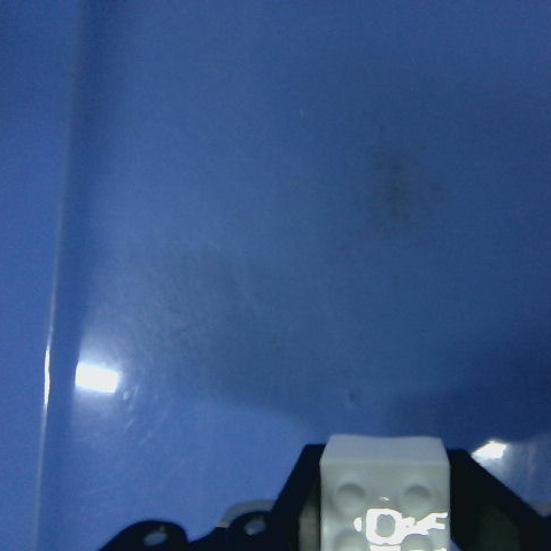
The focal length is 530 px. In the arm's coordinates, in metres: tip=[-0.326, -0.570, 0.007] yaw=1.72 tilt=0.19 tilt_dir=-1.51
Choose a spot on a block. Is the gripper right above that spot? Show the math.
Block: at (385, 499)
Spot straight below the gripper: (389, 468)
Offset right in the picture ~ 0.002 m
Offset up in the picture ~ 0.007 m (as if seen from straight overhead; perspective puts the point's pixel below the landing spot)
Picture right, in the arm's axes = (cos(yaw), sin(yaw)) = (cos(1.72), sin(1.72)) = (-0.149, 0.989)
Picture up, in the arm's axes = (-sin(yaw), cos(yaw)) = (-0.989, -0.149)
Move = offset right * picture right + offset up * picture up = 0.002 * (-0.149, 0.989) + 0.007 * (-0.989, -0.149) = (-0.007, 0.001) m
New position = tip + move = (-0.326, -0.570) + (-0.007, 0.001) = (-0.333, -0.569) m
Length of the move = sqrt((-0.007)**2 + 0.001**2) = 0.007 m
Lined up (within 0.02 m)? 0.007 < 0.02, so yes
